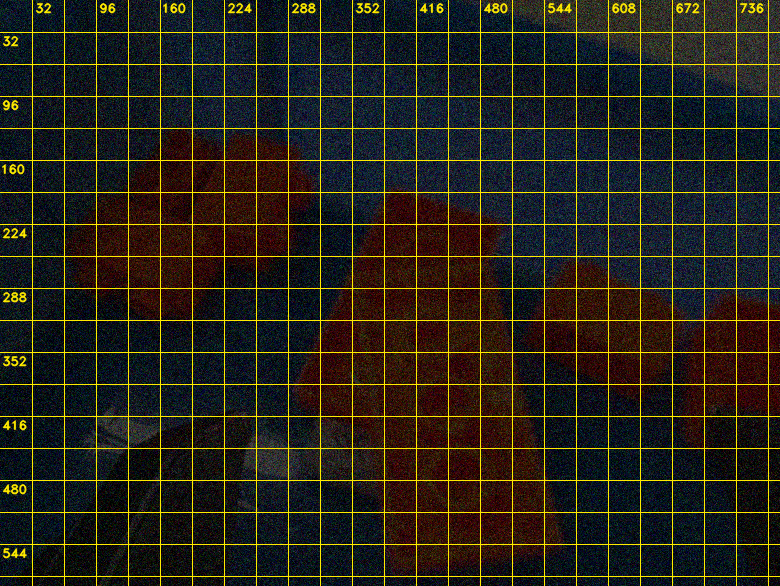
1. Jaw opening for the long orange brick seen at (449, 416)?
3 centimetres
